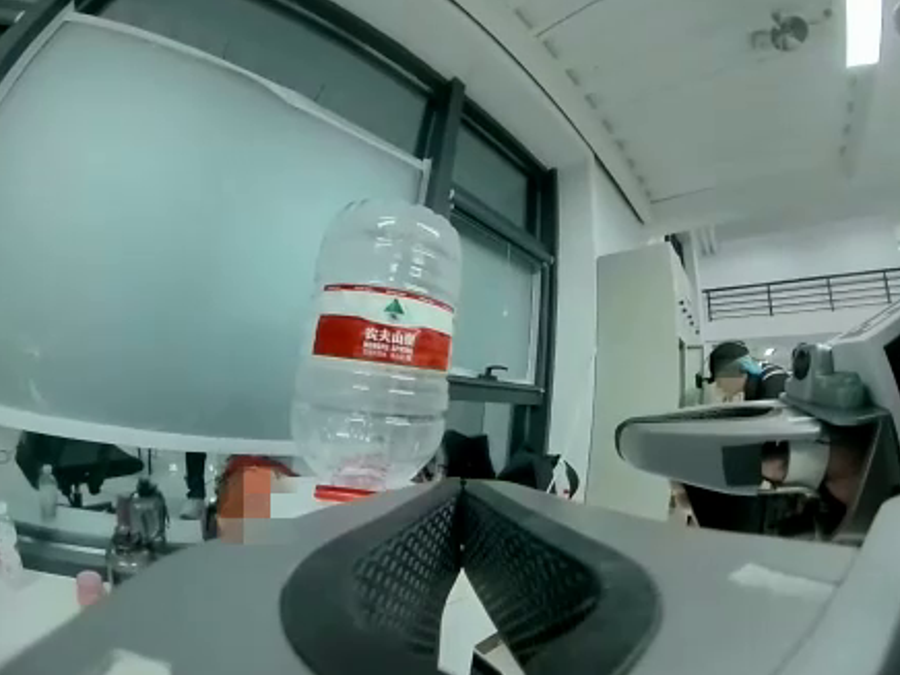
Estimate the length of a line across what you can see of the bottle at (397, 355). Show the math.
True size ≈ 19.0 cm
Opposite edges: (308, 343), (447, 363)
Apparent size = √((447 - 308)² + (363 - 343)²) = 140 px
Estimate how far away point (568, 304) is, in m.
1.663
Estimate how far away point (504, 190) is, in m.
1.750
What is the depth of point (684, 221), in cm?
223.3
